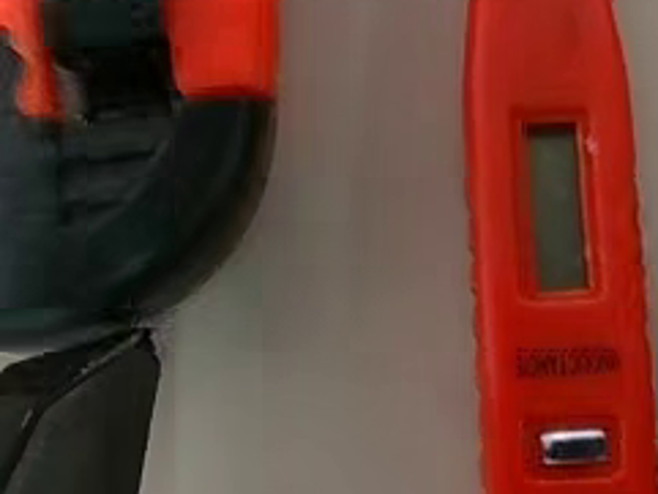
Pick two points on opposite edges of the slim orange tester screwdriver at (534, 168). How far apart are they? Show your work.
True size ~ 1.6 cm
Edge pixels: (472, 172), (635, 162)
Size in the image = sqrt((635 - 472)**2 + (172 - 162)**2) = 163 px
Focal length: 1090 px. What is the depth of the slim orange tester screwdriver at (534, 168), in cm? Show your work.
Distance from the camera = focal length * true size / size in the image = 1090 * 1.6 / 163 = 10.7 cm
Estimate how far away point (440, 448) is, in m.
0.114
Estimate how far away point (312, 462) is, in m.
0.113
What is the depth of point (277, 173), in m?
0.116
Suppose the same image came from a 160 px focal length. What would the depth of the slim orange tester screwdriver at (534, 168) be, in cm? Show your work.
Distance from the camera = focal length * true size / size in the image = 160 * 1.6 / 163 = 1.6 cm
